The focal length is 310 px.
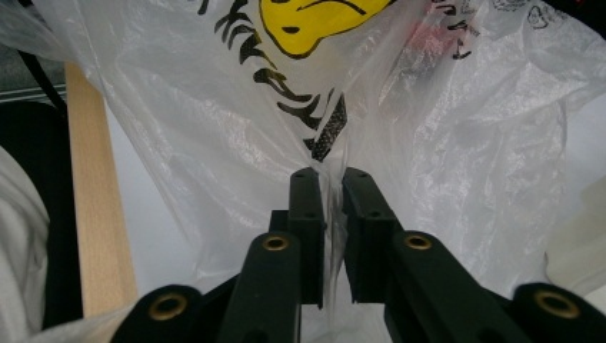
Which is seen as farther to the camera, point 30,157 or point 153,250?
point 30,157

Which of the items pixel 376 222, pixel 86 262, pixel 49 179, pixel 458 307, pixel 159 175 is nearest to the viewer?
pixel 458 307

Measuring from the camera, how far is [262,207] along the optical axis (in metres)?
0.178

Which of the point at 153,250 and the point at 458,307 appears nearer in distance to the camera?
the point at 458,307

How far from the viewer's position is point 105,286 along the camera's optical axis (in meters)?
0.148

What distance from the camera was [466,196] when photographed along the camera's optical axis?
0.205m

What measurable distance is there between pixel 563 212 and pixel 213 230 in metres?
0.237

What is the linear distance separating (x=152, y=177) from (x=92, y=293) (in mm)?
67

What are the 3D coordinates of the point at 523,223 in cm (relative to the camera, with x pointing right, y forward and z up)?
(14.6, 20.4, -3.5)

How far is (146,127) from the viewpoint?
7.48 inches

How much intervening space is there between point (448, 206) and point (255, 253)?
0.169m

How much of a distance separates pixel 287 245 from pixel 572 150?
30.2cm

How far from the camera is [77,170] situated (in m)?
0.184

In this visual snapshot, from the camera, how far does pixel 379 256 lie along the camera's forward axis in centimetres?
8.0

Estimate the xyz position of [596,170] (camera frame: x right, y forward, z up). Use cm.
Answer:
(23.9, 25.1, 0.0)

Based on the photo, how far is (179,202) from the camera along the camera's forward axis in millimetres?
177

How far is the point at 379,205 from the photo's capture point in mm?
85

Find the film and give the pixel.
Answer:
(215,107)
